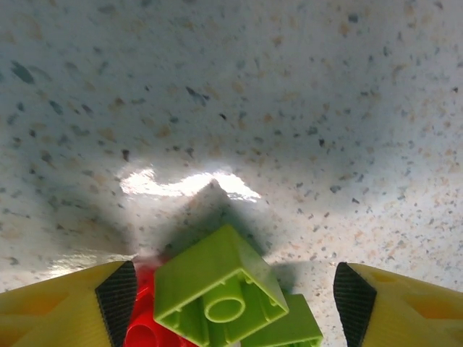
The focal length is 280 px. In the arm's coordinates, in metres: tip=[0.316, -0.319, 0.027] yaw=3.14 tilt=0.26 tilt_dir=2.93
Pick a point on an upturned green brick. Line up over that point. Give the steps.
Upturned green brick: pixel (217, 289)
Where the gripper would land: (235, 276)
Gap right in the image ≈ -0.007 m
Gap up in the image ≈ 0.002 m
Image right, in the arm's axes = (cos(yaw), sin(yaw)) = (cos(3.14), sin(3.14)) = (-1.000, 0.002)
Image up, in the arm's axes = (-sin(yaw), cos(yaw)) = (-0.002, -1.000)
Move = gap right × image right + gap up × image up = -0.007 × (-1.000, 0.002) + 0.002 × (-0.002, -1.000) = (0.007, -0.002) m
Goal = tip + move = (0.316, -0.319) + (0.007, -0.002) = (0.323, -0.321) m
Length of the move = √(0.007² + (-0.002)²) = 0.007 m
Lined up before moving (within 0.02 m)? 0.007 < 0.02, so yes
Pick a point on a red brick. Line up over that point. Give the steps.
Red brick: pixel (145, 327)
Where the gripper would land: (235, 276)
Gap right in the image ≈ -0.032 m
Gap up in the image ≈ -0.020 m
Image right, in the arm's axes = (cos(yaw), sin(yaw)) = (cos(3.14), sin(3.14)) = (-1.000, 0.002)
Image up, in the arm's axes = (-sin(yaw), cos(yaw)) = (-0.002, -1.000)
Move = gap right × image right + gap up × image up = -0.032 × (-1.000, 0.002) + (-0.020) × (-0.002, -1.000) = (0.032, 0.020) m
Goal = tip + move = (0.316, -0.319) + (0.032, 0.020) = (0.348, -0.299) m
Length of the move = √(0.032² + 0.020²) = 0.038 m
Lined up before moving (within 0.02 m)? 0.038 ≥ 0.02, so no
